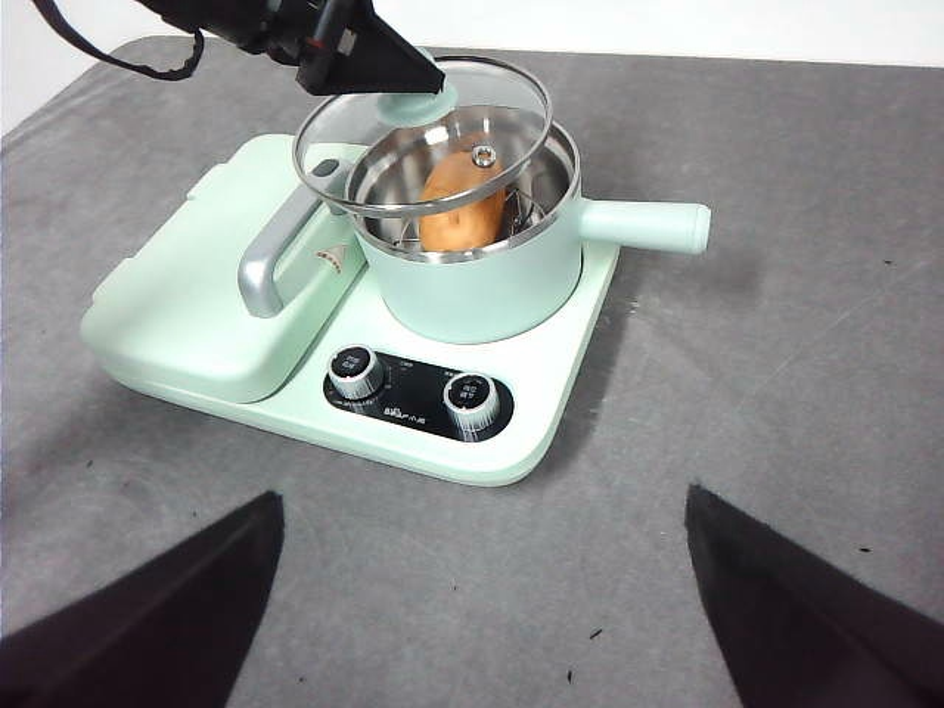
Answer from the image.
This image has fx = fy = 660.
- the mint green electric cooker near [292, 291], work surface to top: 16.9 cm.
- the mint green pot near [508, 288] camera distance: 41.7 cm.
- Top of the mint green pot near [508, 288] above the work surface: 14.0 cm.
